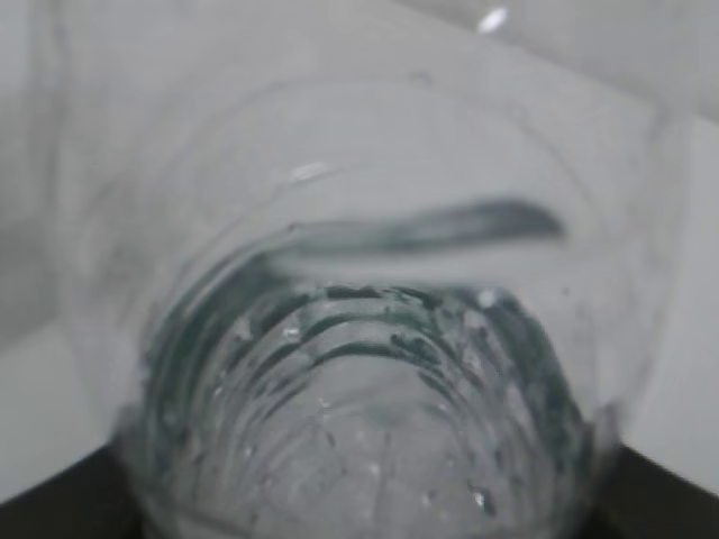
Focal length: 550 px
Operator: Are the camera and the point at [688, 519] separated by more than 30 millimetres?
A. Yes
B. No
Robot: A
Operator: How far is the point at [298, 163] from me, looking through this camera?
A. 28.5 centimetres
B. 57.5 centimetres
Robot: A
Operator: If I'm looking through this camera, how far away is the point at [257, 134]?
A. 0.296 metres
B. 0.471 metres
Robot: A
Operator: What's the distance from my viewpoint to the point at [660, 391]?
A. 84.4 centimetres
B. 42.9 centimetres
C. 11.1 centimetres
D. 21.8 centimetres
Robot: D
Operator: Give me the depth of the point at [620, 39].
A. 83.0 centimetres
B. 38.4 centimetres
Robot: B
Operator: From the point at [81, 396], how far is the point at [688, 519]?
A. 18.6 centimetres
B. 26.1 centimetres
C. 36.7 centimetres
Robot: A
